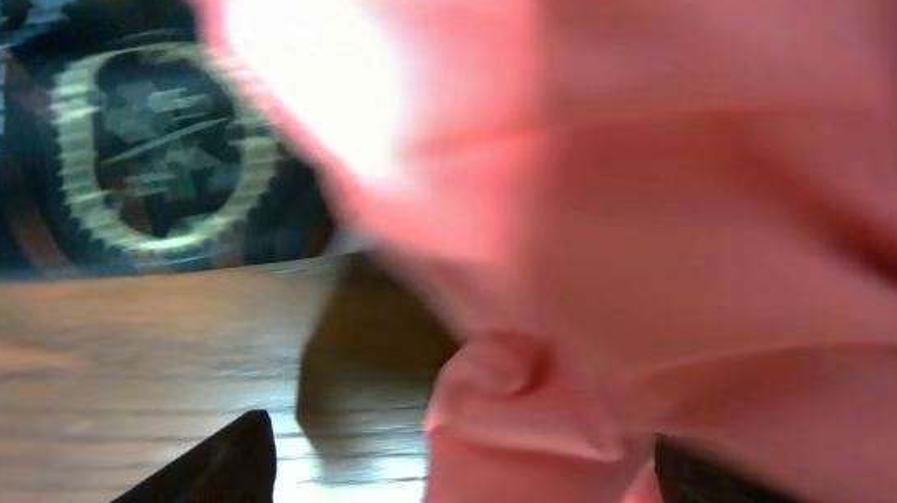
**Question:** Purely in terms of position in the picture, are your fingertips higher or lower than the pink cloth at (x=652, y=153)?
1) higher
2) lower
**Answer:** 2

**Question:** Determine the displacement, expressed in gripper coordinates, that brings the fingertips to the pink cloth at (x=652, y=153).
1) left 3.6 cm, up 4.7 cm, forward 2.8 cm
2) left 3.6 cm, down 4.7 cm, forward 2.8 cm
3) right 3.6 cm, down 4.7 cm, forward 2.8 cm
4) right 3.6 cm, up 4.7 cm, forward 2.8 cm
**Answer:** 4

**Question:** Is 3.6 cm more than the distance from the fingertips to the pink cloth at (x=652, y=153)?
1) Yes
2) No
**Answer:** 2

